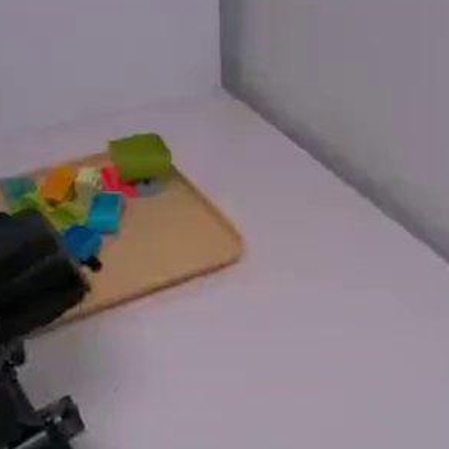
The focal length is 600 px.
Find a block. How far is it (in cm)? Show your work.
Pixel: (141, 156)
Edges: (113, 160), (171, 154)
Size in the image = √((171 − 113)² + (160 − 154)²) = 58 px
Physical size ≈ 6.7 cm
Distance = focal length × physical size / size in the image = 600 × 6.7 / 58 = 69.3 cm
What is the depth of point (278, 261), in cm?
59.9
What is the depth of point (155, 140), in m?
0.712
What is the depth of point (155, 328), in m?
0.531
